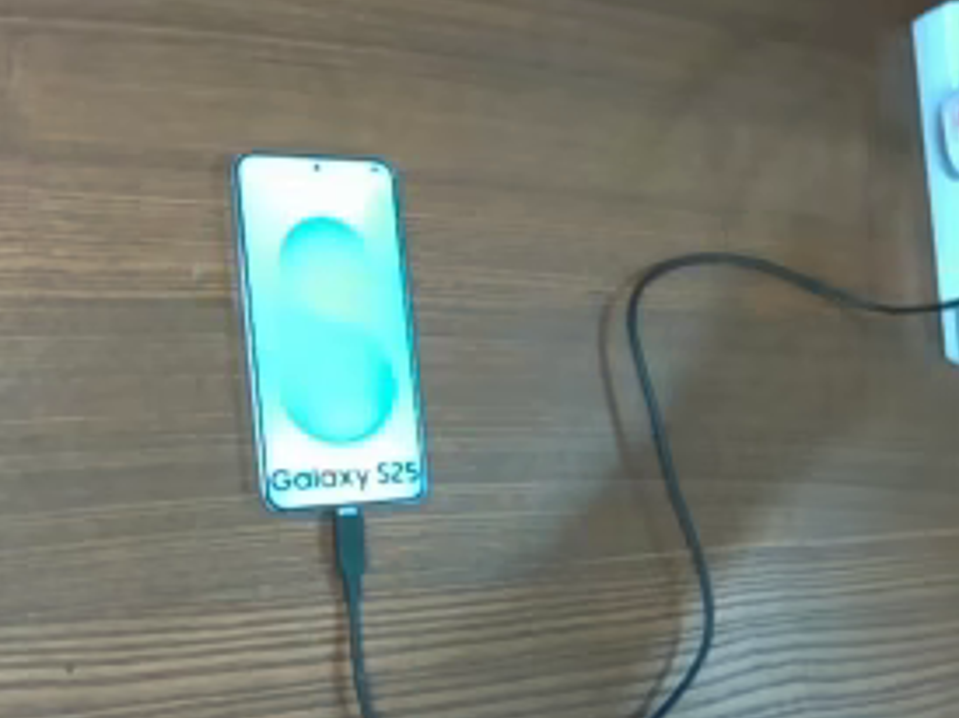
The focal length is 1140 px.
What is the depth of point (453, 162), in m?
0.508
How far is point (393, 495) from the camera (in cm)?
47.5
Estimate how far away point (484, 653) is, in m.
0.494
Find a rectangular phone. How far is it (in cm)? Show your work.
Pixel: (316, 204)
Endpoints: (314, 160), (345, 505)
Size in the image = √((345 - 314)² + (505 - 160)²) = 346 px
True size ≈ 14.3 cm
Depth = focal length · true size / size in the image = 1140 · 14.3 / 346 = 47.1 cm
